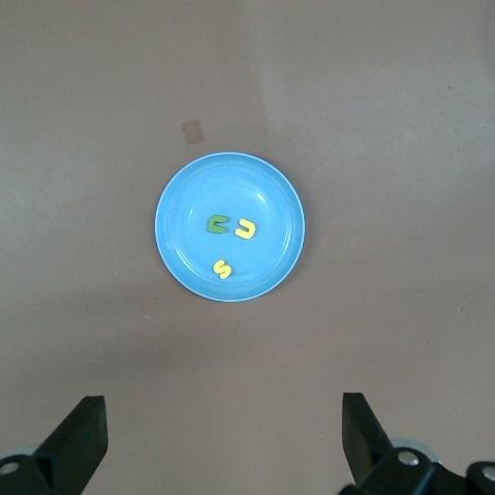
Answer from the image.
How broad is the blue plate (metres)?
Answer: 0.20 m.
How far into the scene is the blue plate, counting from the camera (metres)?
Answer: 0.54 m.
